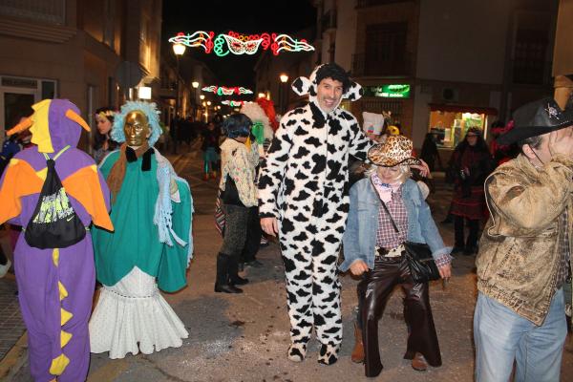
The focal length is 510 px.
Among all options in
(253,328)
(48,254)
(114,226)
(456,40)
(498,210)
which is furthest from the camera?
(456,40)

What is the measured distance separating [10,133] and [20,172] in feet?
2.39

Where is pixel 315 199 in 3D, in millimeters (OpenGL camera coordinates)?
(220, -61, -3846)

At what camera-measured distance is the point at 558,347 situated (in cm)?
275

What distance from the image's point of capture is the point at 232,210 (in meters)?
5.77

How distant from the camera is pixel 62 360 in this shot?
3.32 metres

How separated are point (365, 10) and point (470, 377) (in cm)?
2750

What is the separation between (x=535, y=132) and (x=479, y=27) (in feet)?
87.5

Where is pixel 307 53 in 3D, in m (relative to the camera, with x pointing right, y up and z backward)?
(1.81, 11.59, -42.72)

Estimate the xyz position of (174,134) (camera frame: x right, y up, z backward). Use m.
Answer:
(-5.99, 3.03, -27.12)

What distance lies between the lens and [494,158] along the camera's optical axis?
807 centimetres

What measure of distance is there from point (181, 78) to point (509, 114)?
36.0 m

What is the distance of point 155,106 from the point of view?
4312 millimetres

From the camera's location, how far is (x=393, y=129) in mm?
8125

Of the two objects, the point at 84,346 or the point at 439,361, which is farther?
the point at 439,361

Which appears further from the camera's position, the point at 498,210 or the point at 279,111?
the point at 279,111

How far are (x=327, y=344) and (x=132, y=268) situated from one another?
1.66 metres

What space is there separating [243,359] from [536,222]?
2637 millimetres

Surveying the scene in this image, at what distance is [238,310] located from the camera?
524cm

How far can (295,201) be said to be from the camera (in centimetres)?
386

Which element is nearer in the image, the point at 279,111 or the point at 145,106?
the point at 145,106

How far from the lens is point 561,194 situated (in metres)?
2.35

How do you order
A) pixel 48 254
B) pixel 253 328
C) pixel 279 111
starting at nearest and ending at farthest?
pixel 48 254, pixel 253 328, pixel 279 111
